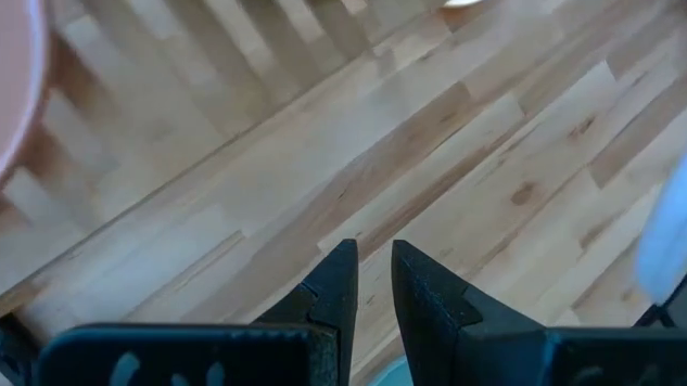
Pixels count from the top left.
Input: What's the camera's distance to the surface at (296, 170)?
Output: 33.5 centimeters
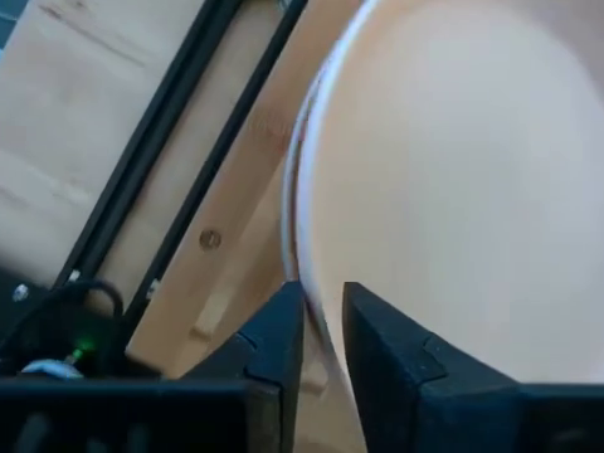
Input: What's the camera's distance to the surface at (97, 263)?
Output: 31.0 centimeters
